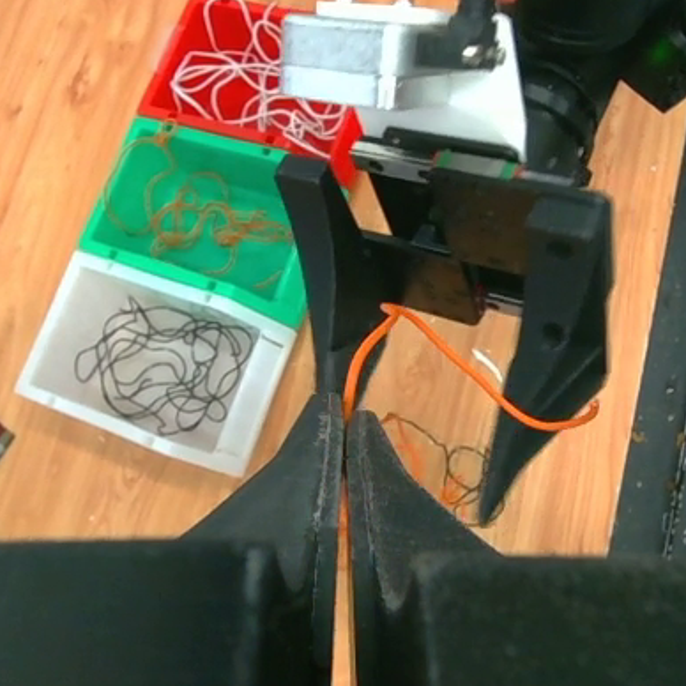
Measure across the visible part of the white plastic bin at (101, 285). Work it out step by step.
Actual size ≈ 18.6 cm
Edges: (46, 317), (267, 406)
Size in pixels = √((267 − 46)² + (406 − 317)²) = 238 px
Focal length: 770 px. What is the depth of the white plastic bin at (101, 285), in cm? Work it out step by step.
Distance from the camera = focal length × actual size / size in pixels = 770 × 18.6 / 238 = 60.2 cm
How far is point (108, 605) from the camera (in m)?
0.033
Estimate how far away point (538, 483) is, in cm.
55.7
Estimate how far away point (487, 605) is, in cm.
3.3
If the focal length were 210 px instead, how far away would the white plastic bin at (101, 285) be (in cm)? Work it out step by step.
Distance from the camera = focal length × actual size / size in pixels = 210 × 18.6 / 238 = 16.4 cm
